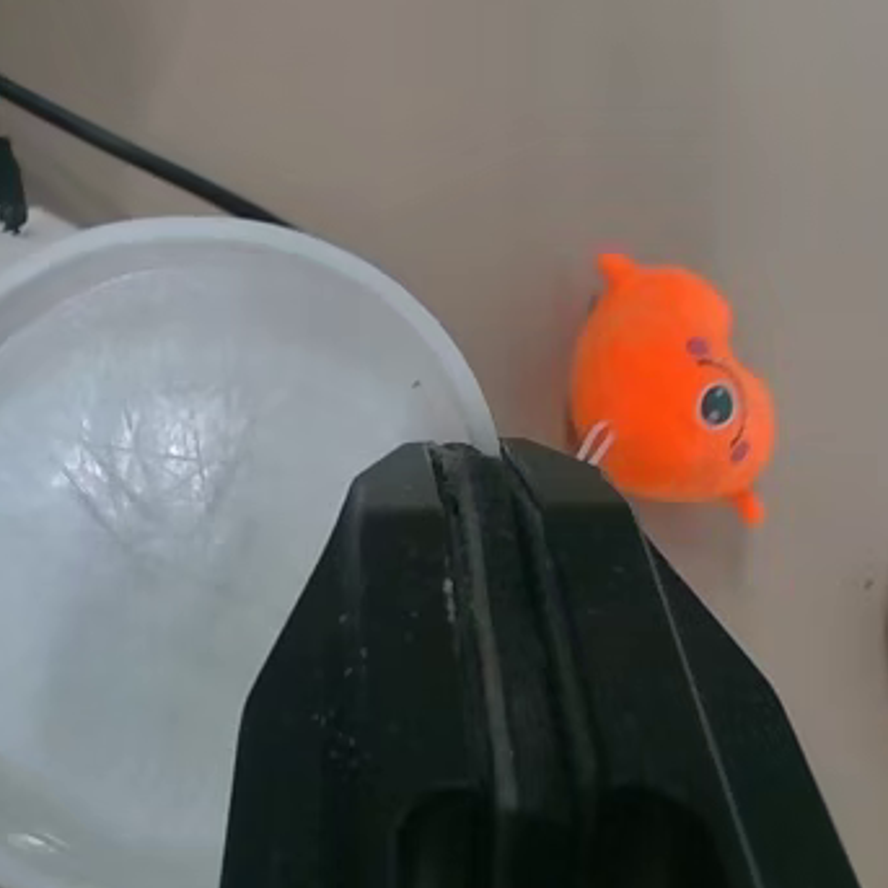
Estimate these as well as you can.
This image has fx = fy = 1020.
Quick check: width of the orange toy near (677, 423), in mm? 74 mm
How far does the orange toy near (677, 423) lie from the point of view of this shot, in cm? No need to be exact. 33 cm
